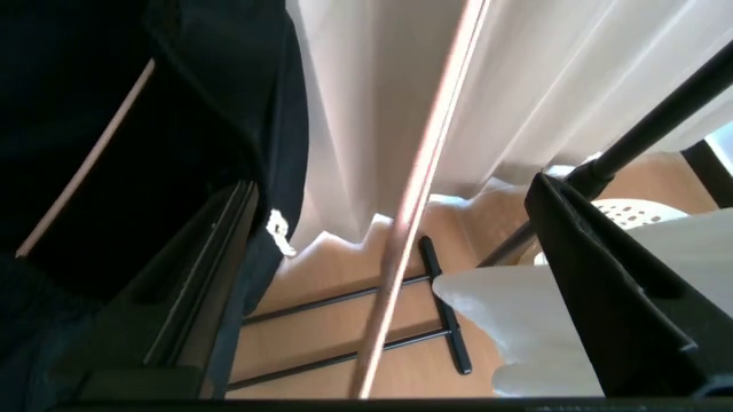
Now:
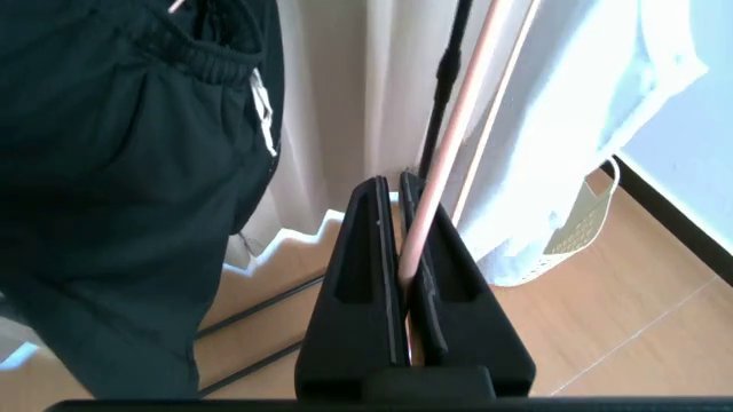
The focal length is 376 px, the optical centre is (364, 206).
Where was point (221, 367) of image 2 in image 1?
[237, 367]
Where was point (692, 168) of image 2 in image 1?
out of view
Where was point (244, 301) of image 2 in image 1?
[271, 300]
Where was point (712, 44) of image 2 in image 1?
out of view
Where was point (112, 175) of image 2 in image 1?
out of view
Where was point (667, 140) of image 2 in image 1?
out of view
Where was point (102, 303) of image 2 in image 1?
out of view
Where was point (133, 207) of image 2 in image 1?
out of view
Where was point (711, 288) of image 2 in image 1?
out of view
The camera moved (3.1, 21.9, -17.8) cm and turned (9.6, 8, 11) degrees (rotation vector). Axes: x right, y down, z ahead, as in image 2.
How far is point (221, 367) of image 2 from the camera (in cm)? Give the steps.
In image 1: (237, 367)
Lens distortion: small
Without the rotation = (237, 367) rotated by (-9.6, -8, -11) degrees = (205, 492)
Shift in y = 492 - 367 = 125 px
Pixels from centre = 492 - 206 = 286 px
Depth = (focal length * move down - pixels from centre * move ahead) / shift = (376 * 21.9 - 286 * (-17.8)) / 125 = (8234.4 - (-5090.8)) / 125 = 13325.2 / 125 = 106.6 cm
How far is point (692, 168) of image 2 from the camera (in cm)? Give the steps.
In image 1: out of view, so can't triangulate
Depth ≈ 118.8 cm
